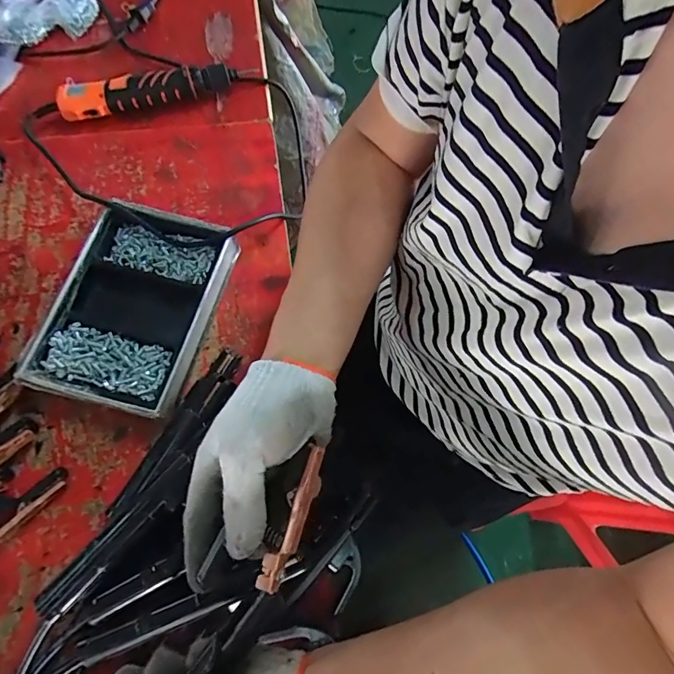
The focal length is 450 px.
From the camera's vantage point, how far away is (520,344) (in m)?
0.279

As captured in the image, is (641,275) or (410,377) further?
(410,377)

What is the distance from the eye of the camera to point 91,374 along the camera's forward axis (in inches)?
18.76

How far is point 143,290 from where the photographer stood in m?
0.512

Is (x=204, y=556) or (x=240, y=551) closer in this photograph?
(x=240, y=551)

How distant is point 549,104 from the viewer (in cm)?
22.1

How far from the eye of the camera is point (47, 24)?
0.635 meters

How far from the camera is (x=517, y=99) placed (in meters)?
0.231

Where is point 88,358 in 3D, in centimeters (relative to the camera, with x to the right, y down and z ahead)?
(-26.4, 2.2, 48.0)

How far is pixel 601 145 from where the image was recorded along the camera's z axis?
208 mm

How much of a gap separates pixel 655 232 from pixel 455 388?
0.666 ft

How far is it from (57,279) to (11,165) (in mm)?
171

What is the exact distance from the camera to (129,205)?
52.5 cm

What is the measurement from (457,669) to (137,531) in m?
0.259

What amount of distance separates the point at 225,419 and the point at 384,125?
28.5cm

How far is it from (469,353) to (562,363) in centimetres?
7.5

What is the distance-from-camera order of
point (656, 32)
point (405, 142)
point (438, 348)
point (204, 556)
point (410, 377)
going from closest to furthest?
point (656, 32) < point (204, 556) < point (438, 348) < point (405, 142) < point (410, 377)

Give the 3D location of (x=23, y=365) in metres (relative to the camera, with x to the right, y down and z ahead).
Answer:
(-0.316, 0.028, 0.458)

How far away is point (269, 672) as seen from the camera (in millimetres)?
288

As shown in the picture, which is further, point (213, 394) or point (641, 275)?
point (213, 394)

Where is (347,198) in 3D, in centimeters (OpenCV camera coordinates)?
(0.9, -12.4, 39.9)

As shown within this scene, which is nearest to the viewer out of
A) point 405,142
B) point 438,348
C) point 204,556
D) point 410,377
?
point 204,556

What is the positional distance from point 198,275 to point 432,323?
0.283 meters
